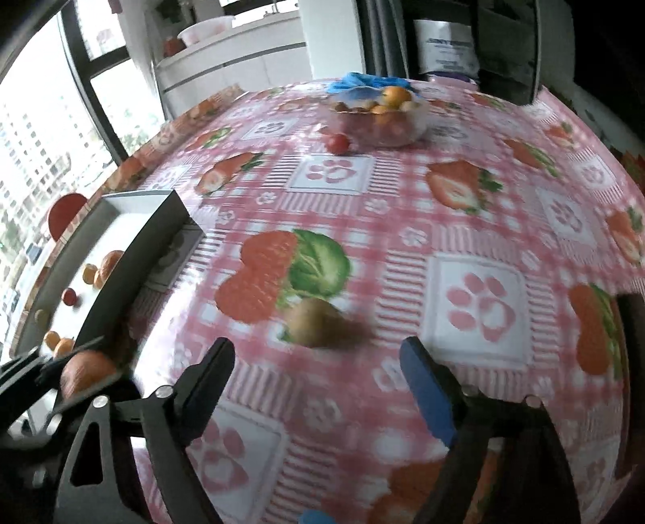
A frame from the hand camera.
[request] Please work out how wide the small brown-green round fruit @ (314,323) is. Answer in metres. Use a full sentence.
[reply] Width-wise, the small brown-green round fruit @ (314,323) comes in at 0.030 metres.
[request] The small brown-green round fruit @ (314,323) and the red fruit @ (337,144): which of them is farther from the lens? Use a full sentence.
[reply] Between the small brown-green round fruit @ (314,323) and the red fruit @ (337,144), the object deeper in the scene is the red fruit.
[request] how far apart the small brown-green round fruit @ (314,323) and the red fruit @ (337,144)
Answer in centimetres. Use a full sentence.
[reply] distance from the small brown-green round fruit @ (314,323) to the red fruit @ (337,144) is roughly 18.9 centimetres
